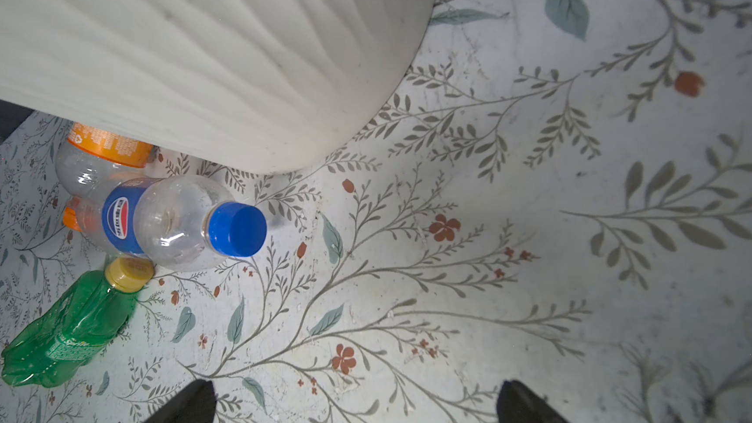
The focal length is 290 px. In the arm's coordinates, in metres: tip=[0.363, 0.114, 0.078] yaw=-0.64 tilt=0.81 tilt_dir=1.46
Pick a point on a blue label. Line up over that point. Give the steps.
Blue label: at (123, 199)
Going straight down, the gripper lands at: (414, 357)
Gap right in the picture ~ -0.173 m
Gap up in the picture ~ 0.088 m
Picture right, in the arm's axes = (cos(yaw), sin(yaw)) = (cos(-0.64), sin(-0.64)) = (0.802, -0.597)
Picture up, in the arm's axes = (-sin(yaw), cos(yaw)) = (0.597, 0.802)
Move = gap right * picture right + gap up * picture up = -0.173 * (0.802, -0.597) + 0.088 * (0.597, 0.802) = (-0.086, 0.174) m
New position = tip + move = (0.363, 0.114) + (-0.086, 0.174) = (0.277, 0.288) m
Distance to move = sqrt((-0.086)**2 + 0.174**2) = 0.194 m
Lined up before the move (within 0.02 m)? 0.194 >= 0.02, so no
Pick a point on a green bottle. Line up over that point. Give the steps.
Green bottle: at (62, 339)
Going straight down, the gripper lands at: (414, 357)
Gap right in the picture ~ -0.282 m
Gap up in the picture ~ -0.003 m
Picture right, in the arm's axes = (cos(yaw), sin(yaw)) = (cos(-0.64), sin(-0.64)) = (0.802, -0.597)
Picture up, in the arm's axes = (-sin(yaw), cos(yaw)) = (0.597, 0.802)
Move = gap right * picture right + gap up * picture up = -0.282 * (0.802, -0.597) + (-0.003) * (0.597, 0.802) = (-0.228, 0.166) m
New position = tip + move = (0.363, 0.114) + (-0.228, 0.166) = (0.135, 0.280) m
Distance to move = sqrt((-0.228)**2 + 0.166**2) = 0.282 m
Lined up before the move (within 0.02 m)? 0.282 >= 0.02, so no
